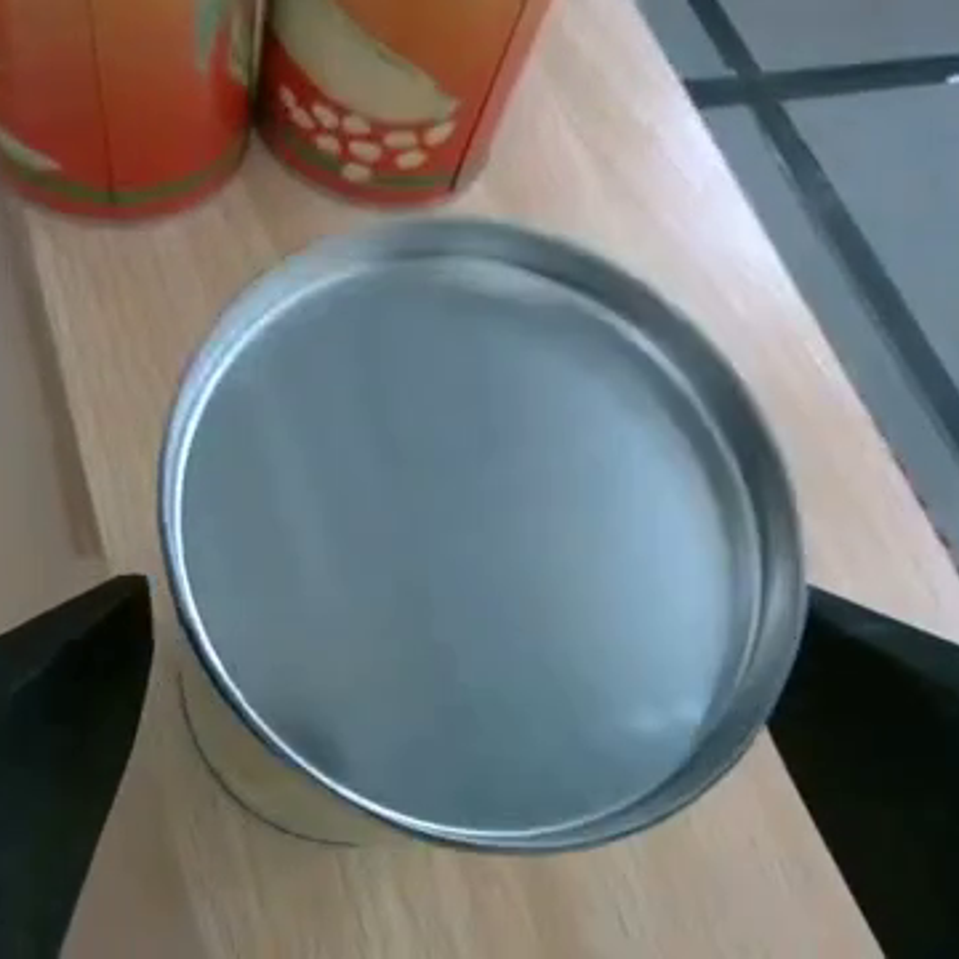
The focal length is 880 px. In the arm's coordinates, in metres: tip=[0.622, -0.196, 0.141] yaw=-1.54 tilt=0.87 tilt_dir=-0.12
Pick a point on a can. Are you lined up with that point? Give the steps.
Can: at (478, 520)
Spot straight below the gripper: (473, 624)
Gap right in the image ≈ -0.003 m
Gap up in the image ≈ 0.006 m
Image right, in the arm's axes = (cos(yaw), sin(yaw)) = (cos(-1.54), sin(-1.54)) = (0.031, -1.000)
Image up, in the arm's axes = (-sin(yaw), cos(yaw)) = (1.000, 0.031)
Move = gap right · image right + gap up · image up = -0.003 · (0.031, -1.000) + 0.006 · (1.000, 0.031) = (0.006, 0.003) m
New position = tip + move = (0.622, -0.196) + (0.006, 0.003) = (0.628, -0.193) m
Distance to move = √(0.006² + 0.003²) = 0.007 m
Lined up (within 0.02 m)? 0.007 < 0.02, so yes
